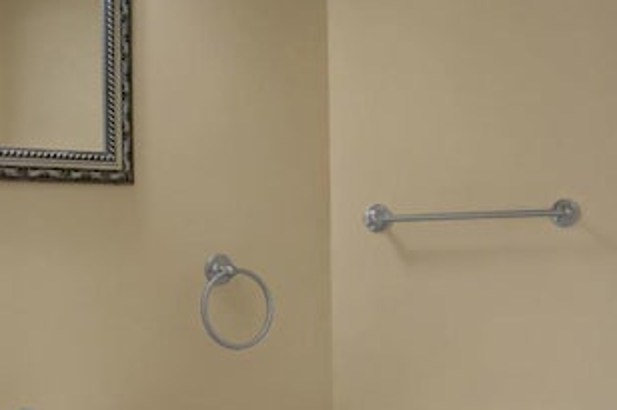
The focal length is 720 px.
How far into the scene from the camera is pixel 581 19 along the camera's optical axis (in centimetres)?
170

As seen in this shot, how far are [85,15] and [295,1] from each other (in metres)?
0.56

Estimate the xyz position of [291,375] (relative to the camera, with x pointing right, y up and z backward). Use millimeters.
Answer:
(-42, -434, -1810)

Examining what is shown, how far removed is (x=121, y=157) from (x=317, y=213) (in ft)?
1.80

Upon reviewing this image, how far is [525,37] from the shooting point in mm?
1740

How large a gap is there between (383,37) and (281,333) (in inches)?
31.4

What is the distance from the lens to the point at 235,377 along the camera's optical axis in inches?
67.8

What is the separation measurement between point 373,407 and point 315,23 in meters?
1.01

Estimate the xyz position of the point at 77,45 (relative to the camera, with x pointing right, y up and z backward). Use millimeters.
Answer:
(-479, 330, -1531)

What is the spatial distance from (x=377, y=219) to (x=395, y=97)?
0.32 m

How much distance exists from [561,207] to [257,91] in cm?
78

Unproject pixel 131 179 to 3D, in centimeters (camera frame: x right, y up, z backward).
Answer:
(-38, 5, -157)

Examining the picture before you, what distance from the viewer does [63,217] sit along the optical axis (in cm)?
149

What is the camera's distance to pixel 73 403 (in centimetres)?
147

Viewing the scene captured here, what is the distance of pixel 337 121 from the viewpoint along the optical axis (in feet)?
6.27

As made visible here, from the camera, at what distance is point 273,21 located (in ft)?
5.99

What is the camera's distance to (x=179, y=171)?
1662mm

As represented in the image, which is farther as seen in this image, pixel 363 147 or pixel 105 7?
pixel 363 147

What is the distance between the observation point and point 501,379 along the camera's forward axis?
5.64ft

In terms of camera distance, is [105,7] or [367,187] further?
[367,187]
